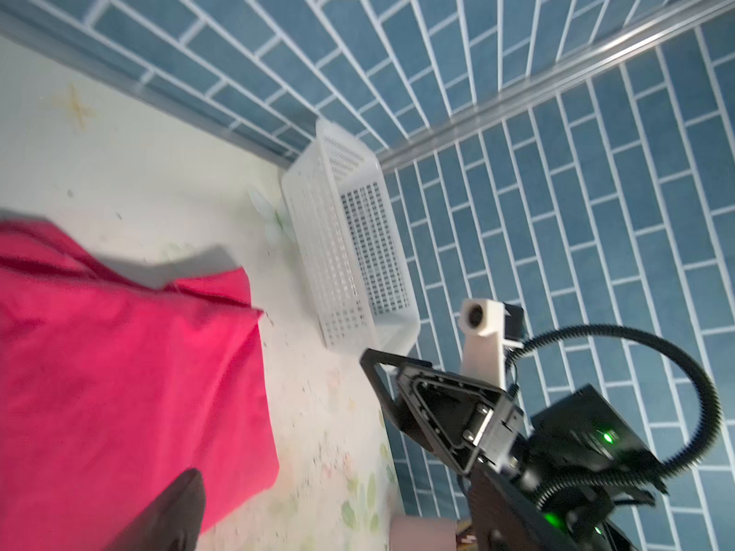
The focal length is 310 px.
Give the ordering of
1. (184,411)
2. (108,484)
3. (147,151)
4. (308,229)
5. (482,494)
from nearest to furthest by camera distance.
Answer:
(482,494) < (108,484) < (184,411) < (147,151) < (308,229)

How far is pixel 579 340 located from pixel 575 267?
118 mm

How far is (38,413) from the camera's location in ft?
0.536

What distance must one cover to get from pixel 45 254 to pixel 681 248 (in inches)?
30.27

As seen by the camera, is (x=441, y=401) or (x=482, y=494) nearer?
(x=482, y=494)

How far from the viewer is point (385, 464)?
0.618 metres

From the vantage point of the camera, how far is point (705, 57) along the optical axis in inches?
20.40

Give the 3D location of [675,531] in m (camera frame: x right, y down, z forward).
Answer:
(0.498, 0.391, 0.532)

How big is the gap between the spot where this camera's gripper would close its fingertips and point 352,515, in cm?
47.0

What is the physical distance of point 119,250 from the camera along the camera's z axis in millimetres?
245

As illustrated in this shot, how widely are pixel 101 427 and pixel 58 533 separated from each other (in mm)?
57

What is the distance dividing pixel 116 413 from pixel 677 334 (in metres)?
0.736

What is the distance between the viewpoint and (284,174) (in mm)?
514

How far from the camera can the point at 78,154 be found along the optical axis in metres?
0.235

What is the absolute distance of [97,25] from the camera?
25.8 cm

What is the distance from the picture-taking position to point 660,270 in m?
0.536

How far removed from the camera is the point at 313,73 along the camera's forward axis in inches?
15.55

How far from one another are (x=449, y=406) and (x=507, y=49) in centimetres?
47.7

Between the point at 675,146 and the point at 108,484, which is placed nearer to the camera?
the point at 108,484

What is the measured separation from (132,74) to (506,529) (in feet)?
1.433

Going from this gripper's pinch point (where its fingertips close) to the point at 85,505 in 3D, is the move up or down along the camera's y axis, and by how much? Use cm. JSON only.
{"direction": "down", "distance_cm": 8.2}

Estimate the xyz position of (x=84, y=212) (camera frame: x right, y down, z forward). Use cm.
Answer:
(-22.9, -4.7, 22.8)

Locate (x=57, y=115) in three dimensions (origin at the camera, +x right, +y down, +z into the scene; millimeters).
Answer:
(-248, -120, 229)

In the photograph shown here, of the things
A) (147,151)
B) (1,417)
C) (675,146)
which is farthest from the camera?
(675,146)

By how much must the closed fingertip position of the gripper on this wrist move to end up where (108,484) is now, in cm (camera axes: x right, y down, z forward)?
(-16.8, 7.7, 9.5)

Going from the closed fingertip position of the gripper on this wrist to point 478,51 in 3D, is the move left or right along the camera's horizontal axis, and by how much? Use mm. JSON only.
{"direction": "right", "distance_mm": 157}
